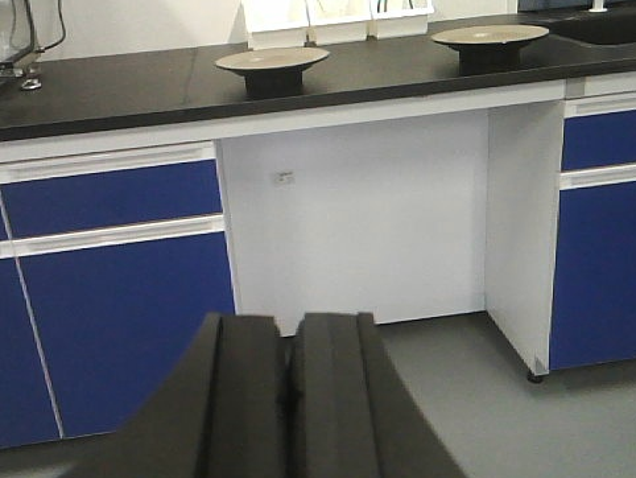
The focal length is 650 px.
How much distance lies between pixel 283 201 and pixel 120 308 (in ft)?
1.666

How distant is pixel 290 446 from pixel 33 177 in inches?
46.75

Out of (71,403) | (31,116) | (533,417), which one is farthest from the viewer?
(533,417)

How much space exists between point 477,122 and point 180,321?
856mm

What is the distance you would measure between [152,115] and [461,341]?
103.1cm

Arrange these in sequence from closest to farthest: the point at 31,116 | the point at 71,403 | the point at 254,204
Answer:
1. the point at 31,116
2. the point at 71,403
3. the point at 254,204

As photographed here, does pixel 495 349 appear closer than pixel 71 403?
No

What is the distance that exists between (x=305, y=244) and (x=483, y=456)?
24.78 inches

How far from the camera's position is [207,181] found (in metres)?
1.203

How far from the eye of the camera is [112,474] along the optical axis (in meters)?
0.073

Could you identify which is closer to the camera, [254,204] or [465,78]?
[465,78]

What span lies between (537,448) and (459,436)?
0.504 ft

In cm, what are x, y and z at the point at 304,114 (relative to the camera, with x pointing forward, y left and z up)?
(116.2, 2.5, 22.4)

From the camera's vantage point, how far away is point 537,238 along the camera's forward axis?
4.700 feet

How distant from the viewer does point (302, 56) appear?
4.165ft

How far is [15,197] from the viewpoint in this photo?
1.161 meters

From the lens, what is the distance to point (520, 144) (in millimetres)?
1443

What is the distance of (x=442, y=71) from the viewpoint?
1221 millimetres

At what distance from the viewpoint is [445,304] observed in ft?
5.916

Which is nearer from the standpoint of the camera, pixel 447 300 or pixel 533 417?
pixel 533 417

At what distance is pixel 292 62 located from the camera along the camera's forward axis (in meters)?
1.173

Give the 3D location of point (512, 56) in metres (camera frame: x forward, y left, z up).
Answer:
(1.251, -0.371, 0.350)

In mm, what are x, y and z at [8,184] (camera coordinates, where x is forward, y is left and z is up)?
(1150, 553, 98)
